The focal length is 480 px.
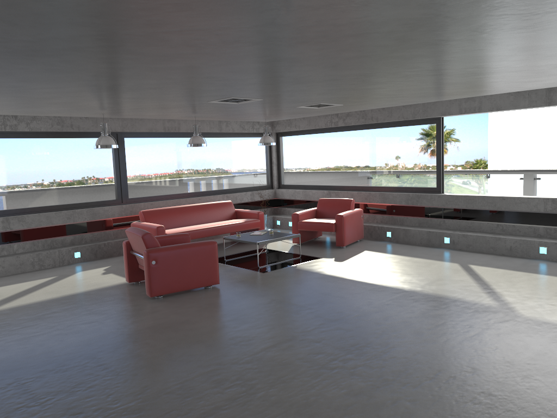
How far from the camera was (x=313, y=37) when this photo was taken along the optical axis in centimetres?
337

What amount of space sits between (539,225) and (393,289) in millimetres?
3422

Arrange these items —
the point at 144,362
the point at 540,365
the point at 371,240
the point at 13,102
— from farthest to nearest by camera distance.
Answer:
the point at 371,240, the point at 13,102, the point at 144,362, the point at 540,365

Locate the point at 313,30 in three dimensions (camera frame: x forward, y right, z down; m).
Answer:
(3.17, 0.23, -1.18)

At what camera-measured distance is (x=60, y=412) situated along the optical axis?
3592 mm

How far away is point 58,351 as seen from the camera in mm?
4760

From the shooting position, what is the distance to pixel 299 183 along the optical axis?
489 inches

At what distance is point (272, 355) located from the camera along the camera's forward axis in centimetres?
446

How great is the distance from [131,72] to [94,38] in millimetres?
1224

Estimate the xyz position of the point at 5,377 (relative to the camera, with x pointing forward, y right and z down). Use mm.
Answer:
(4227, -2395, 1475)

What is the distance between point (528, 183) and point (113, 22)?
9.91m

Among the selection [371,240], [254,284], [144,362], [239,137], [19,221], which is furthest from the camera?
[239,137]

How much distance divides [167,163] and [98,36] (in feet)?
25.4

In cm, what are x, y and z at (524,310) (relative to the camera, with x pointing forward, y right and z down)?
(541, 276, 114)

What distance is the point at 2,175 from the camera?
853 centimetres

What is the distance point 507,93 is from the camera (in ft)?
27.2

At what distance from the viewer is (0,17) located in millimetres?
2639

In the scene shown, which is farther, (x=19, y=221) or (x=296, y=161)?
(x=296, y=161)

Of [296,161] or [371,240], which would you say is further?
[296,161]

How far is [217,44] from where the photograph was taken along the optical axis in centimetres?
346

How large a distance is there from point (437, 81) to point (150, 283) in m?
4.42

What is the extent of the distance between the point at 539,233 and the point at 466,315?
3.74 m

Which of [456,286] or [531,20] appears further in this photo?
[456,286]
